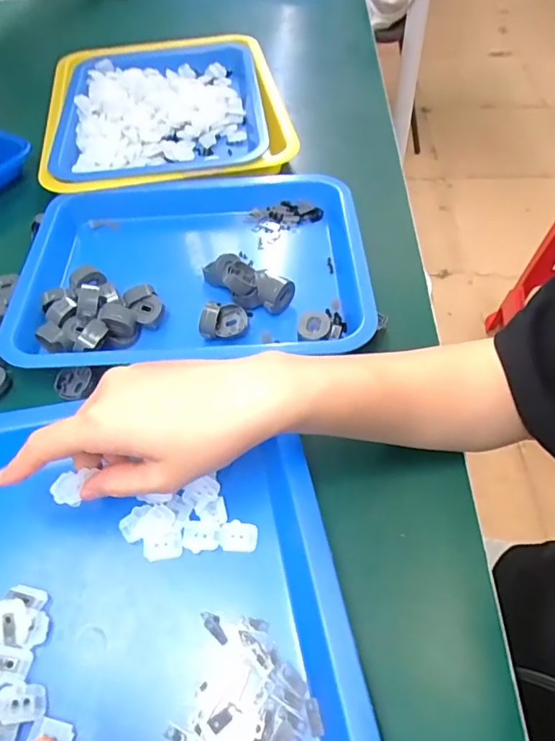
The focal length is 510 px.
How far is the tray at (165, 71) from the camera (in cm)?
60.6
